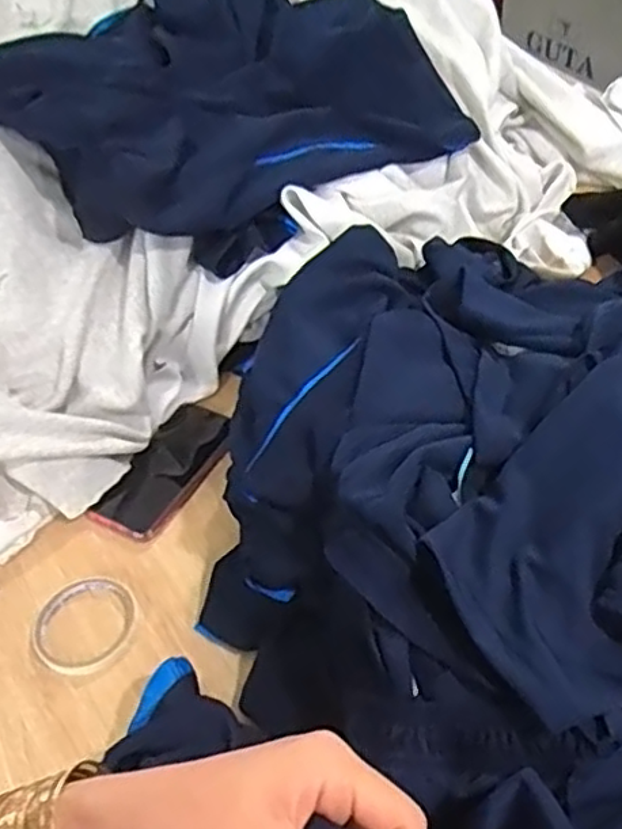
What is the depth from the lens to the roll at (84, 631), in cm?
67.6
